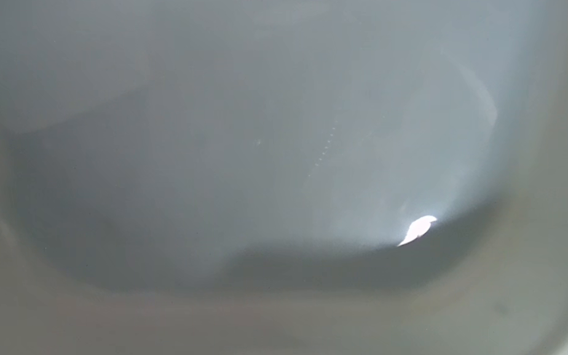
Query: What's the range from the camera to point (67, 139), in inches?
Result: That's 3.1 inches.
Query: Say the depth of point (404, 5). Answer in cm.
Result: Around 8.1 centimeters.
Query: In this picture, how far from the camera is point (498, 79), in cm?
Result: It's roughly 8.8 centimeters from the lens.
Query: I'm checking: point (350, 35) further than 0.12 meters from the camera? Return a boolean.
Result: False
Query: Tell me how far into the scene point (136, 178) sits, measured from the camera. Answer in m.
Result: Maybe 0.082 meters.
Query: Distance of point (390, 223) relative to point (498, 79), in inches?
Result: It's about 1.4 inches.
